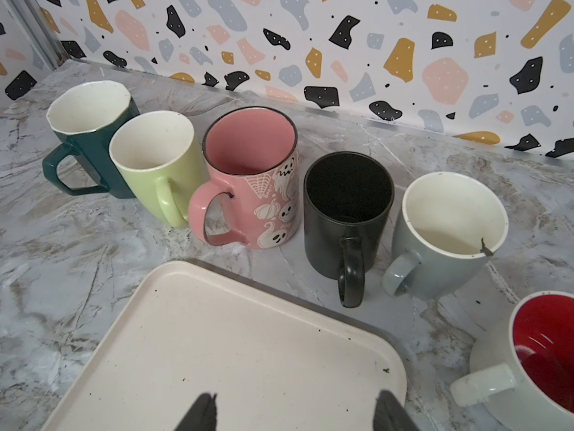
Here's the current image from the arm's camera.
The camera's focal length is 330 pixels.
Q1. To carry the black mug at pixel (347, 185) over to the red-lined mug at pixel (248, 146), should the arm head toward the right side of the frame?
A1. No.

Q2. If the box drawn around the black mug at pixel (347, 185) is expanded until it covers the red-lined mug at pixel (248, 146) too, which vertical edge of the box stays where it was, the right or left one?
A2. Right.

